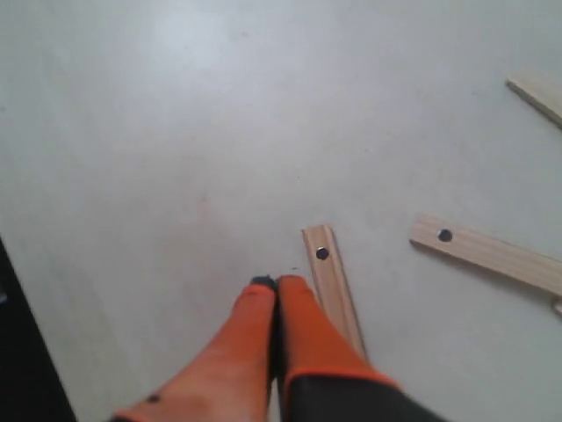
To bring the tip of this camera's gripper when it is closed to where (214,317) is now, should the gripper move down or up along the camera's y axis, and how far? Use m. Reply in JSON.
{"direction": "down", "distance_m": 0.044}

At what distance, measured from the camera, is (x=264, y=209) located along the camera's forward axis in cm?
27.7

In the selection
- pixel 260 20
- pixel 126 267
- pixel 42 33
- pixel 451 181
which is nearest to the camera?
pixel 451 181

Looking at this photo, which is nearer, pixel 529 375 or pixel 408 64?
pixel 529 375

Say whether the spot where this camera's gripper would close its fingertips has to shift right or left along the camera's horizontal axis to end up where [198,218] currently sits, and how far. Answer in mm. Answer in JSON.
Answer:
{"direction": "left", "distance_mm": 52}

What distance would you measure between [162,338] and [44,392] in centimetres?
8.0

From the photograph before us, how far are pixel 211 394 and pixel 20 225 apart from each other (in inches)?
11.66

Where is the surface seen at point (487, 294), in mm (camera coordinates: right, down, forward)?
(114, 55, 239)

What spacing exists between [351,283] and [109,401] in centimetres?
16.1

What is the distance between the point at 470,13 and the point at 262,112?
15.1cm

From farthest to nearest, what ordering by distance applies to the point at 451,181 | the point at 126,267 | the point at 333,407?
the point at 126,267
the point at 451,181
the point at 333,407

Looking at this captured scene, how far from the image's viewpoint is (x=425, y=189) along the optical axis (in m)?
0.261

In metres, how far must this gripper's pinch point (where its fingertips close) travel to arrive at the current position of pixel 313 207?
0.154

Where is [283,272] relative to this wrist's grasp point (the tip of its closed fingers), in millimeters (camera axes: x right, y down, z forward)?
(3, 17, 143)

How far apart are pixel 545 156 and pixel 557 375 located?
119 mm

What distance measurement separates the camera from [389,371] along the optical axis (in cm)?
23.8

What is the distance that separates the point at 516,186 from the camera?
25.2cm

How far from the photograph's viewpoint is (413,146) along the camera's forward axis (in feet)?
0.887

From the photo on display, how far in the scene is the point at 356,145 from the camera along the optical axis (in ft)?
0.909

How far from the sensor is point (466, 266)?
0.804 feet

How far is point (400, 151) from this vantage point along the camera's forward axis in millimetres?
271

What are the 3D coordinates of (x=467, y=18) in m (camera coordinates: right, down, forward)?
(0.124, -0.114, 0.287)

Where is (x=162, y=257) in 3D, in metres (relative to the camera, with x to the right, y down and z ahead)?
(-0.076, 0.041, 0.280)

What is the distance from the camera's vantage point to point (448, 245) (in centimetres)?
24.6

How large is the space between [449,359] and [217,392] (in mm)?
206

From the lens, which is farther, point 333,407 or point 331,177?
point 331,177

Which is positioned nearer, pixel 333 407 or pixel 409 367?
pixel 333 407
